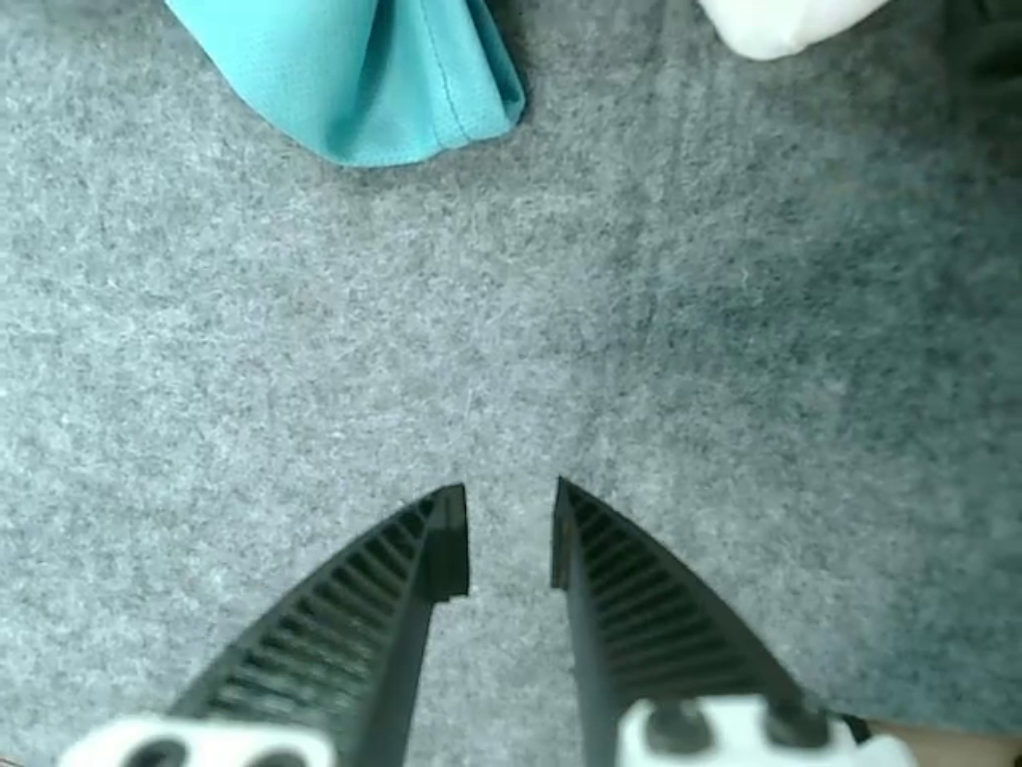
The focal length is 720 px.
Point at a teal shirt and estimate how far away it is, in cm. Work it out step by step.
Pixel: (366, 80)
Endpoints: (229, 83), (521, 83)
Span in the image = 521 − 229 = 292 px
Actual span ≈ 6.1 cm
Distance from the camera = focal length × actual span / span in the image = 720 × 6.1 / 292 = 15.0 cm
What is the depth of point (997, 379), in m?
0.15
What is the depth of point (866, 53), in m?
0.15
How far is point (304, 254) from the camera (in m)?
0.18
